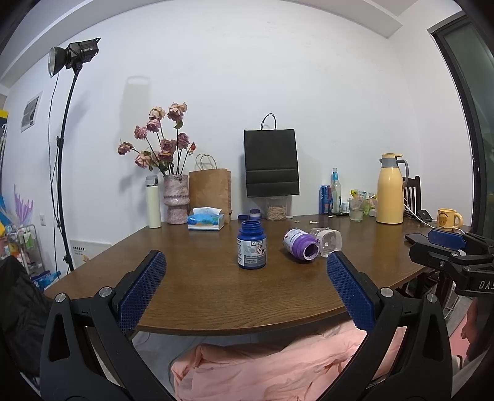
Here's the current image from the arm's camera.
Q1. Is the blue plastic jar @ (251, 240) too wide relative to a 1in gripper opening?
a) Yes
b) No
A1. a)

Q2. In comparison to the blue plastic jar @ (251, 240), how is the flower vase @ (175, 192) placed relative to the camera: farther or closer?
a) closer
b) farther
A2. b)

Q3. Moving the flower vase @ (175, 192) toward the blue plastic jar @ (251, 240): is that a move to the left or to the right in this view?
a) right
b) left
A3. a)

